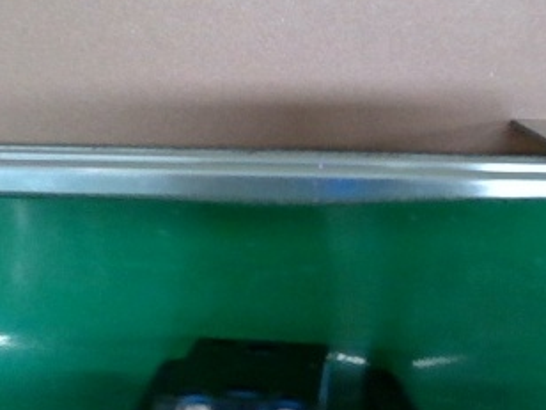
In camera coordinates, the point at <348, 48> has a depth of 19.5 cm.
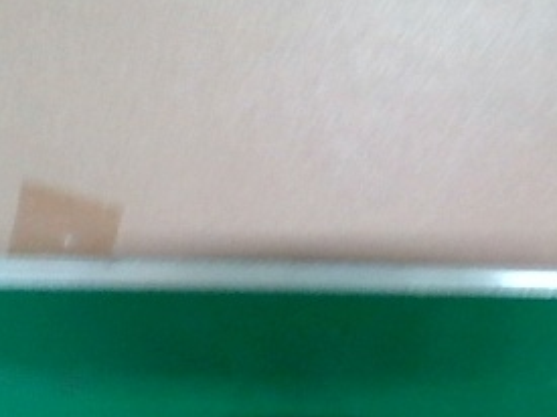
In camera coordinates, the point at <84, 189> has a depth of 22.4 cm.
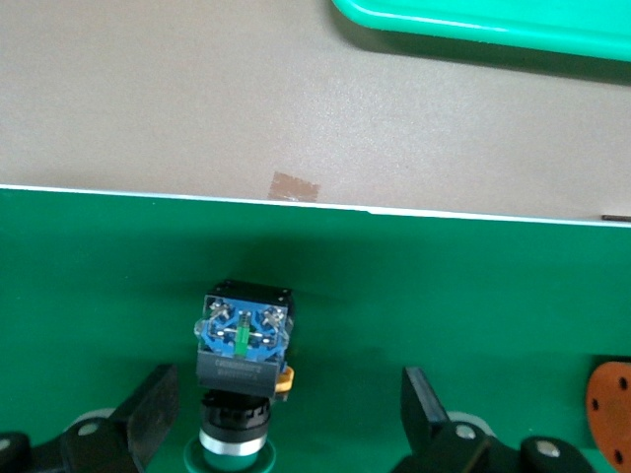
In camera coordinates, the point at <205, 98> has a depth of 23.1 cm.
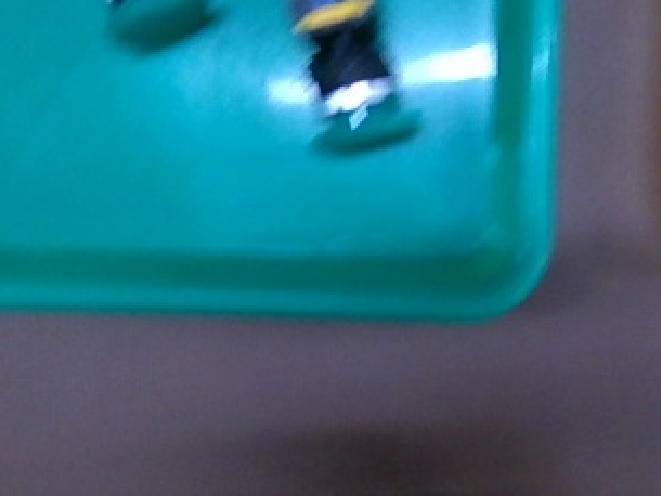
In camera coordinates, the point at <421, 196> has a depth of 32.0 cm.
